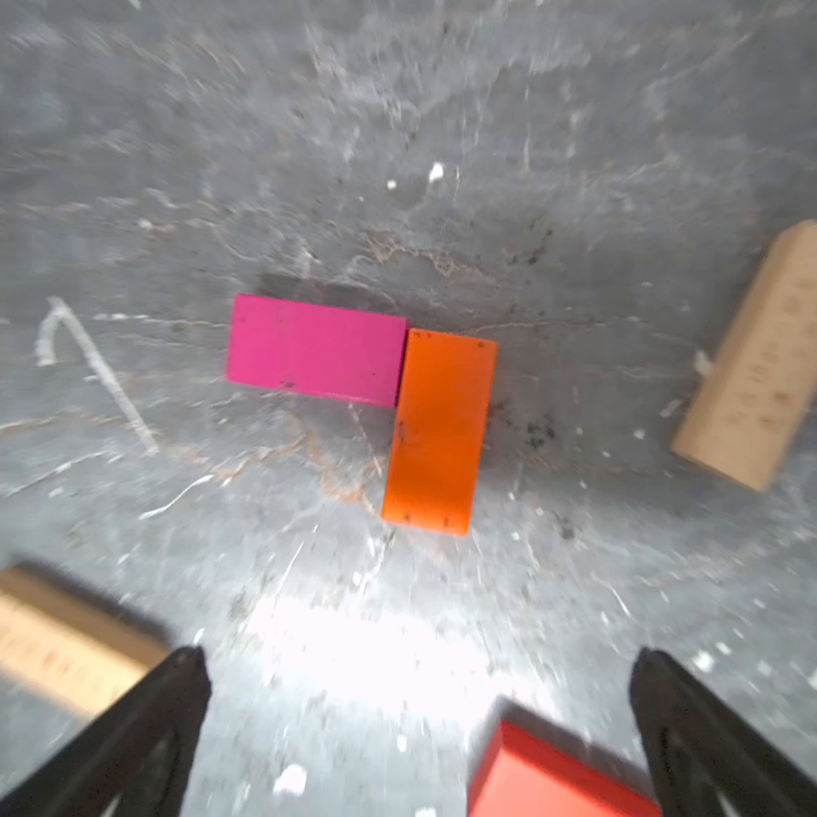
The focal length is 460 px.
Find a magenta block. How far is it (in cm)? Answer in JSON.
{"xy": [313, 350], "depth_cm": 15.3}
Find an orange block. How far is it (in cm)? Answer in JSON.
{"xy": [445, 389], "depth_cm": 15.0}
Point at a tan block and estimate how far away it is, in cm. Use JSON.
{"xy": [813, 282], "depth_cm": 13.8}
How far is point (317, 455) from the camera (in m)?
0.169
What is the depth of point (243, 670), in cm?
17.5
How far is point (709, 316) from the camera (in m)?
0.155
